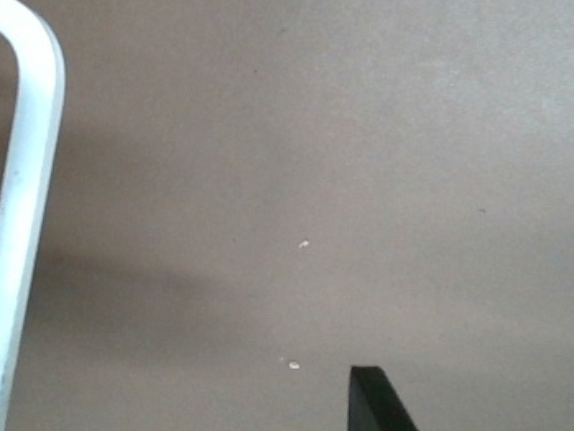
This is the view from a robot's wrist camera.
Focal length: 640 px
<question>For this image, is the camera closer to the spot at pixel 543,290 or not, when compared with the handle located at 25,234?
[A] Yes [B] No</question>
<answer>B</answer>
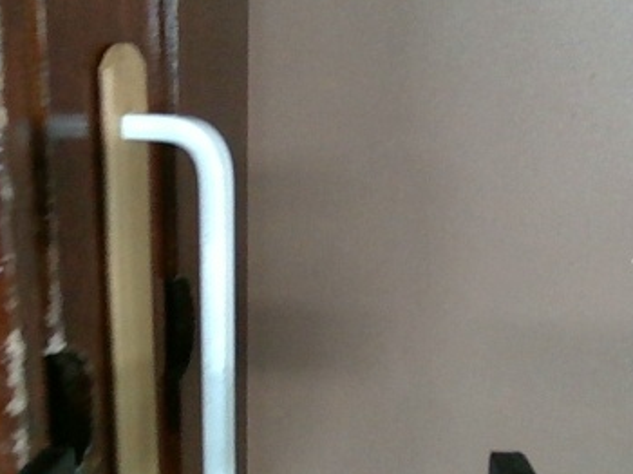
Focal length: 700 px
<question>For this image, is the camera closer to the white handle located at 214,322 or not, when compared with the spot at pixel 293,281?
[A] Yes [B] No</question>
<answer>A</answer>
